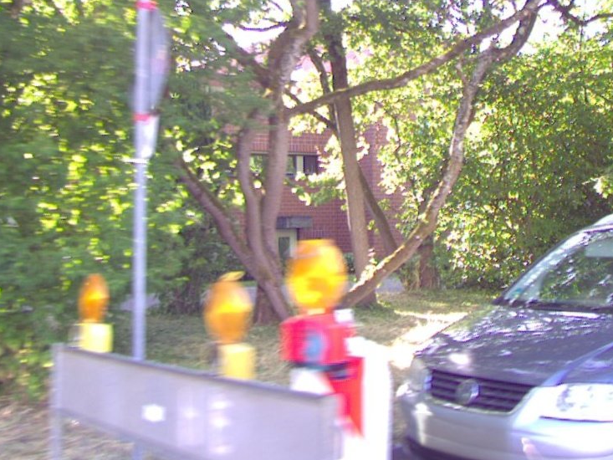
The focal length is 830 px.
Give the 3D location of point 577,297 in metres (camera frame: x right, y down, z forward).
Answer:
(1.61, 0.38, 4.98)

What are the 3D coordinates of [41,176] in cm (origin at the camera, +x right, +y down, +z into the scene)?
(-191, -38, 596)

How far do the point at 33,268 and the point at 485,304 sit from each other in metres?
3.11

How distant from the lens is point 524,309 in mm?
4835

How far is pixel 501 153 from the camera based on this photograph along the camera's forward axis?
50.5 ft

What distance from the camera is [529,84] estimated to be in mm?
14863

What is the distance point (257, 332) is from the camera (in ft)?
32.3

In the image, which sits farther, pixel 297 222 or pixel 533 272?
pixel 297 222

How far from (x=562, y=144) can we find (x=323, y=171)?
4792mm

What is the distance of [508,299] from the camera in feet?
17.5

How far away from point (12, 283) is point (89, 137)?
3.79 ft

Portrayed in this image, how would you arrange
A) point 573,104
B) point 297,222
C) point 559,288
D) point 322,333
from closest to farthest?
point 559,288 → point 322,333 → point 573,104 → point 297,222

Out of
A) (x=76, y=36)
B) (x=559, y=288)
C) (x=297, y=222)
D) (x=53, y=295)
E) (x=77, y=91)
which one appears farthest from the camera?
(x=297, y=222)

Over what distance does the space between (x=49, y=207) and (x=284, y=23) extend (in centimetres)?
379

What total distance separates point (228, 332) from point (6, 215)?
14.4ft

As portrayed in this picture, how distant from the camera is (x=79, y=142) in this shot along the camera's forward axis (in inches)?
238

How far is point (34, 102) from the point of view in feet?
19.1

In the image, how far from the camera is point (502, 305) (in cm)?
515

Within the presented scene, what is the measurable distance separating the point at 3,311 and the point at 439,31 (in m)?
10.4

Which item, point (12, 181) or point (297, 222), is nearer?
point (12, 181)

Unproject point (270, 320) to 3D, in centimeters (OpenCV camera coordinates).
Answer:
(-44, 106, 1013)

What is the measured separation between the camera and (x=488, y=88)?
14.8 m

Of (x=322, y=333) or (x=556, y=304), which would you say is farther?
(x=322, y=333)
